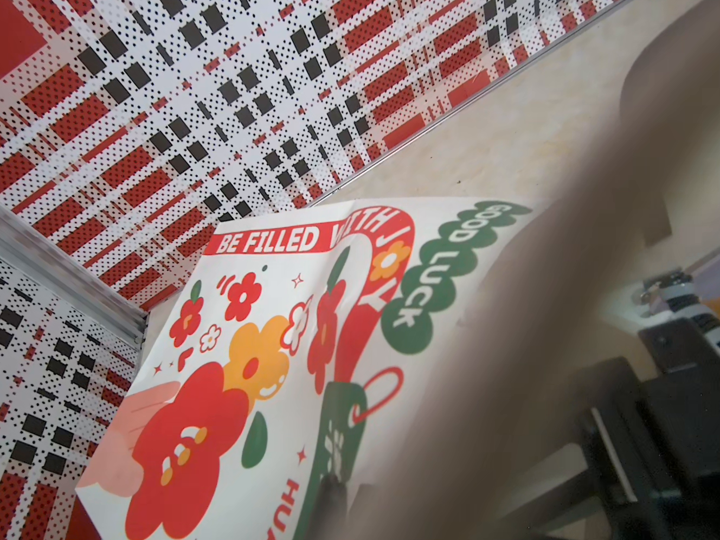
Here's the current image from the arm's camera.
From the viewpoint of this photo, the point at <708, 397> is 4.0 inches away.
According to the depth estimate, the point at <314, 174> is 23.0 inches from the camera.
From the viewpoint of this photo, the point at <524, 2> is 21.8 inches away.
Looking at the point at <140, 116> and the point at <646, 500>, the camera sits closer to the point at <646, 500>.
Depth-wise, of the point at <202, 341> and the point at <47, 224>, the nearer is the point at <202, 341>.
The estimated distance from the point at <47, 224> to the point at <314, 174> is 14.9 inches.
